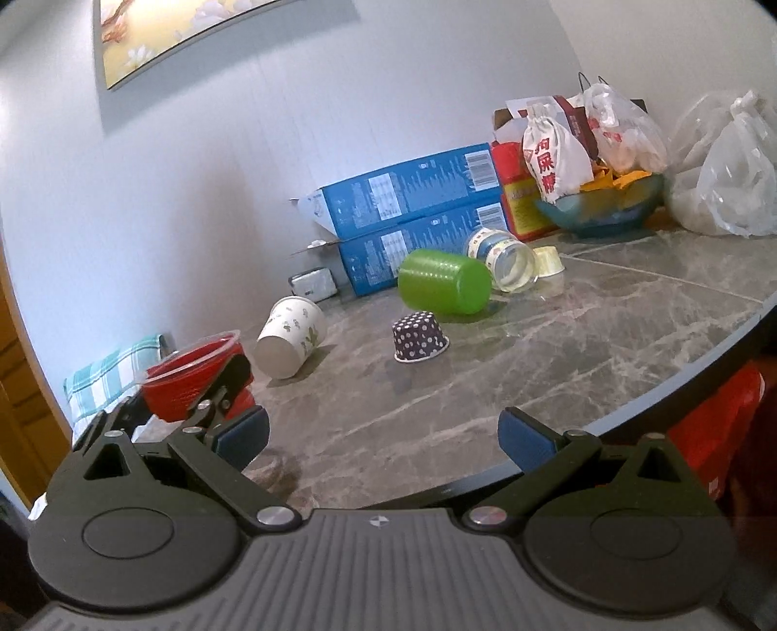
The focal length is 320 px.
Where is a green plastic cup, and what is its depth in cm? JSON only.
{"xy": [435, 281], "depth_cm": 32.9}
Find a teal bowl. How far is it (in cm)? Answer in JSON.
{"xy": [608, 211], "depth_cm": 37.8}
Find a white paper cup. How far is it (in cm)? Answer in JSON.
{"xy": [295, 327], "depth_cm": 34.4}
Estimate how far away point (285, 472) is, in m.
0.178
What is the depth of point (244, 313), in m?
0.807
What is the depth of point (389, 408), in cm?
21.4
